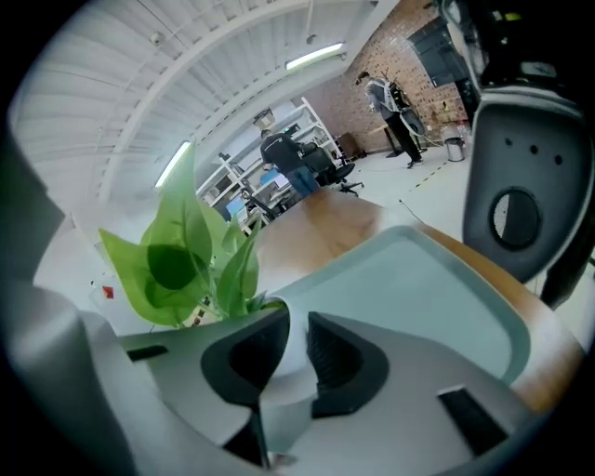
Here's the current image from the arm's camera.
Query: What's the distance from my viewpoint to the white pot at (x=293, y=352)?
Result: 0.16 m
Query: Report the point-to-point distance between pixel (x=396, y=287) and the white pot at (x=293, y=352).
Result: 0.16 m
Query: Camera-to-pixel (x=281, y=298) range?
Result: 0.26 m
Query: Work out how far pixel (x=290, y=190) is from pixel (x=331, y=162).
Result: 0.93 m
